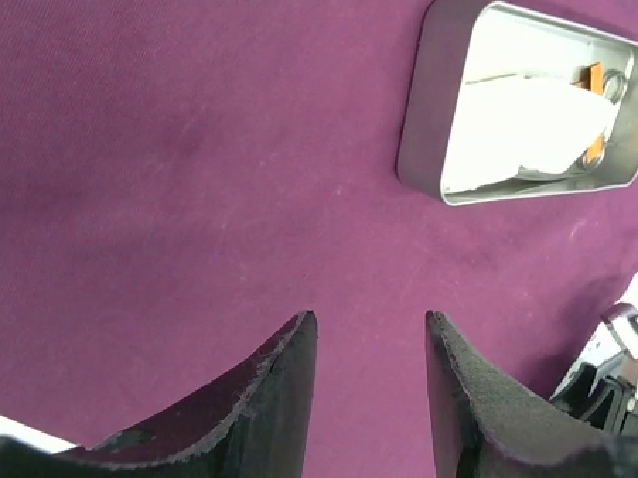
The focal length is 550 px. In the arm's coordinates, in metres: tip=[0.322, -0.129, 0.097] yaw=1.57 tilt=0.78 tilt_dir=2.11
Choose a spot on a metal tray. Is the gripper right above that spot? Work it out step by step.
Metal tray: pixel (467, 30)
Going straight down, the gripper lands at: (231, 210)
Error right in the image ~ 0.095 m
Error up in the image ~ 0.059 m
Image right, in the arm's axes = (cos(yaw), sin(yaw)) = (cos(1.57), sin(1.57)) = (0.001, 1.000)
Image up, in the arm's axes = (-sin(yaw), cos(yaw)) = (-1.000, 0.001)
Move = error right * image right + error up * image up = 0.095 * (0.001, 1.000) + 0.059 * (-1.000, 0.001) = (-0.059, 0.095) m
Goal = tip + move = (0.322, -0.129) + (-0.059, 0.095) = (0.263, -0.034) m
Length of the move = sqrt((-0.059)**2 + 0.095**2) = 0.112 m
Lined up (within 0.02 m)? 0.112 >= 0.02, so no
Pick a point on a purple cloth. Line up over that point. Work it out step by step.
Purple cloth: pixel (177, 58)
Going straight down, the gripper lands at: (231, 210)
Error right in the image ~ -0.011 m
Error up in the image ~ 0.056 m
Image right, in the arm's axes = (cos(yaw), sin(yaw)) = (cos(1.57), sin(1.57)) = (0.001, 1.000)
Image up, in the arm's axes = (-sin(yaw), cos(yaw)) = (-1.000, 0.001)
Move = error right * image right + error up * image up = -0.011 * (0.001, 1.000) + 0.056 * (-1.000, 0.001) = (-0.056, -0.011) m
Goal = tip + move = (0.322, -0.129) + (-0.056, -0.011) = (0.266, -0.140) m
Length of the move = sqrt((-0.056)**2 + (-0.011)**2) = 0.057 m
Already lined up (within 0.02 m)? 0.057 >= 0.02, so no
